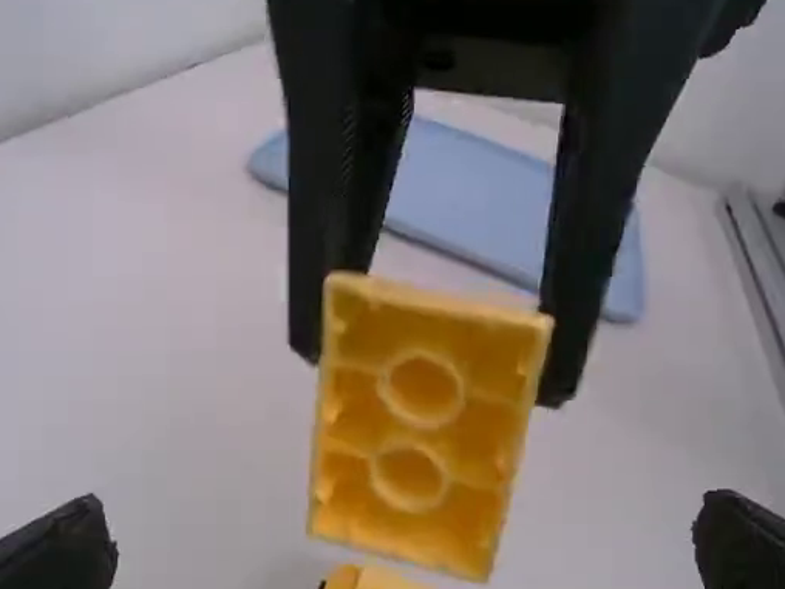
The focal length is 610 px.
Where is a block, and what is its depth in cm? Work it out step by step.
Position in the image: (428, 374)
Edge pixels: (319, 401), (521, 449)
Size in the image = sqrt((521 - 319)^2 + (449 - 401)^2) = 208 px
Actual size ≈ 3.0 cm
Distance = focal length * actual size / size in the image = 610 * 3.0 / 208 = 8.8 cm
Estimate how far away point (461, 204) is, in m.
0.599
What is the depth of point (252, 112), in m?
0.658
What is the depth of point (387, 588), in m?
0.243
